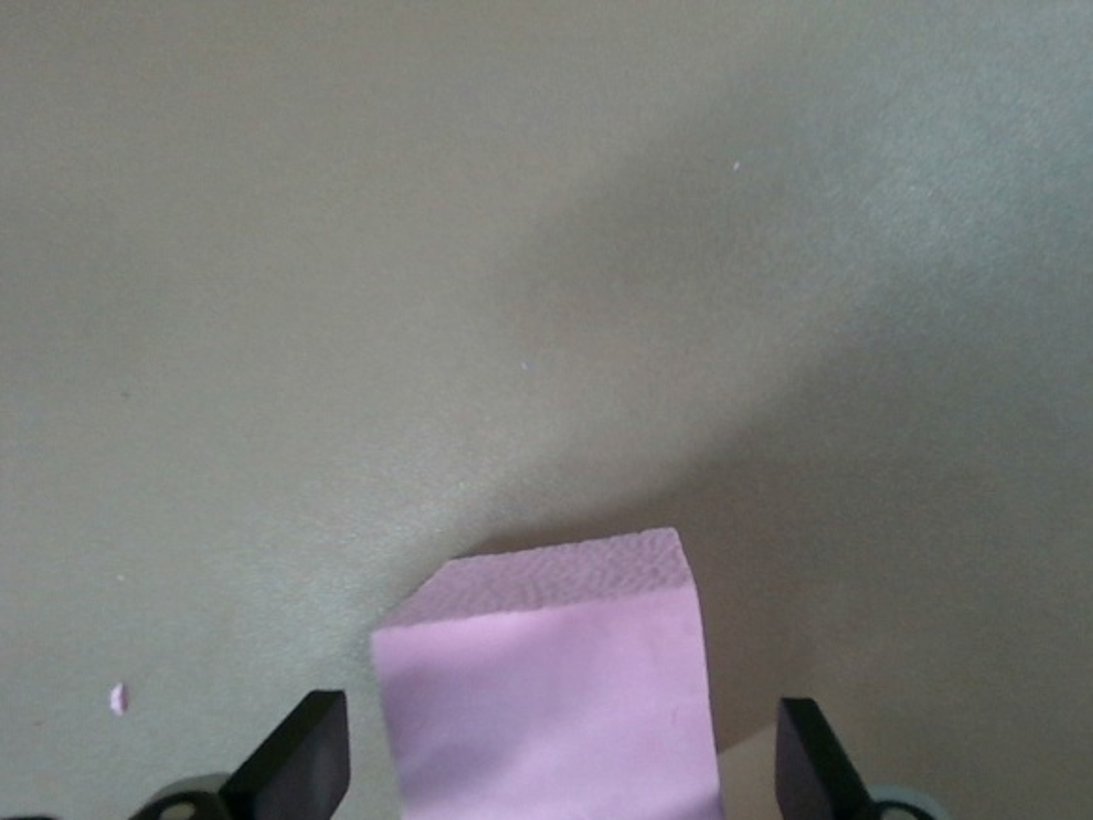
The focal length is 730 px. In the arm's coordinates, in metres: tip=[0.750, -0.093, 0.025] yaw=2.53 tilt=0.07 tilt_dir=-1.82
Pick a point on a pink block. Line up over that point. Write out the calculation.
Pink block: pixel (541, 673)
Spot straight below the gripper: (563, 736)
Error right in the picture ≈ -0.001 m
Error up in the picture ≈ 0.024 m
Picture right, in the arm's axes = (cos(yaw), sin(yaw)) = (cos(2.53), sin(2.53)) = (-0.819, 0.574)
Picture up, in the arm's axes = (-sin(yaw), cos(yaw)) = (-0.574, -0.819)
Move = error right × picture right + error up × picture up = -0.001 × (-0.819, 0.574) + 0.024 × (-0.574, -0.819) = (-0.013, -0.020) m
New position = tip + move = (0.750, -0.093) + (-0.013, -0.020) = (0.737, -0.113) m
Length of the move = √((-0.013)² + (-0.020)²) = 0.024 m
Lined up already (within 0.02 m)? 0.024 ≥ 0.02, so no
